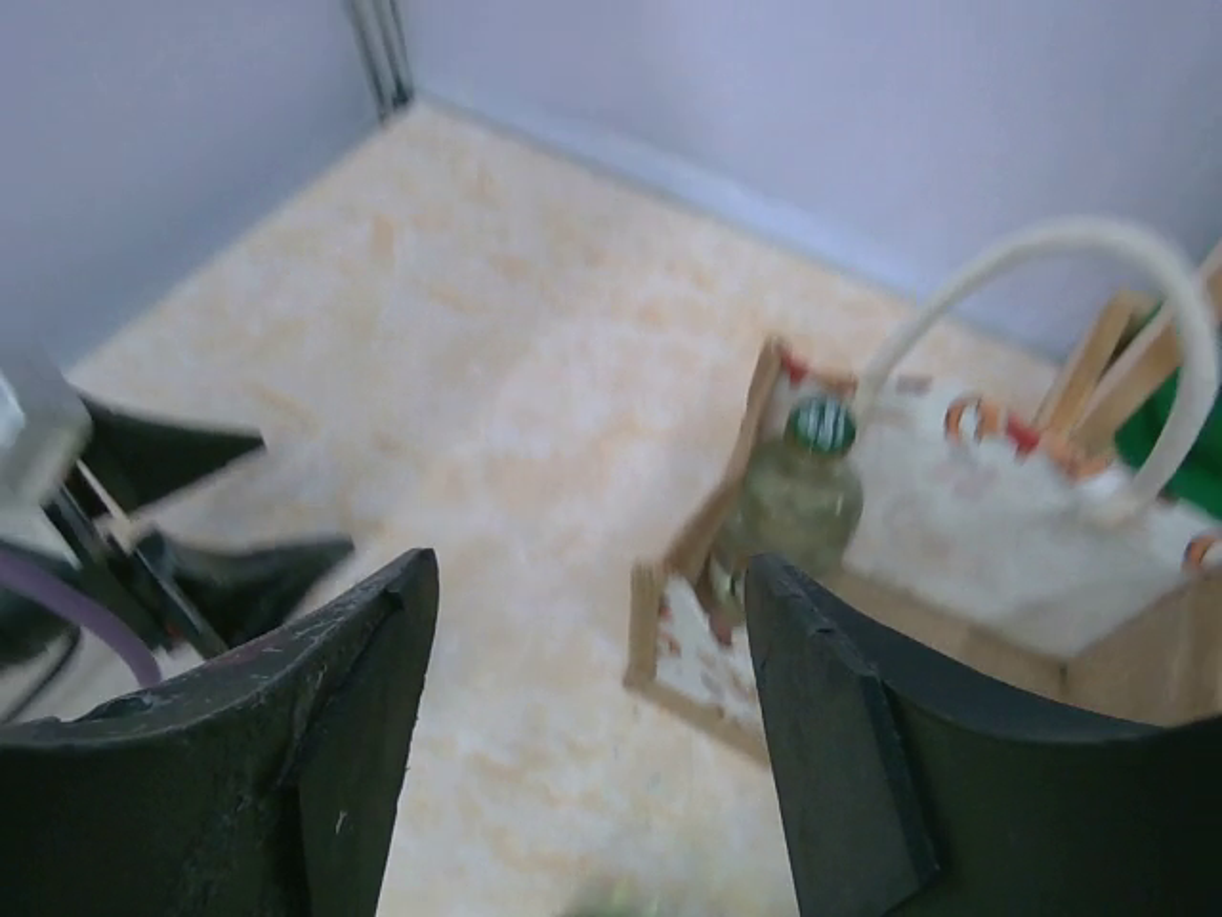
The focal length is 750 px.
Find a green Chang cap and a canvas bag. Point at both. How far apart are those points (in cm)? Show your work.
Green Chang cap: at (821, 425), depth ≈ 29.7 cm
Canvas bag: at (1012, 549), depth ≈ 36.5 cm
Offset across the image ≈ 12.7 cm
Depth offset = 36.5 − 29.7 = 6.8 cm
Total distance = √(offset across the image² + depth offset²) = √(12.7² + 6.8²) = 14.4 cm
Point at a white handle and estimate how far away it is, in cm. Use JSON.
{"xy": [1079, 234], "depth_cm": 24.3}
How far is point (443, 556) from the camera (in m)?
0.455
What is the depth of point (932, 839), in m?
0.066
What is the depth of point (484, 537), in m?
0.461
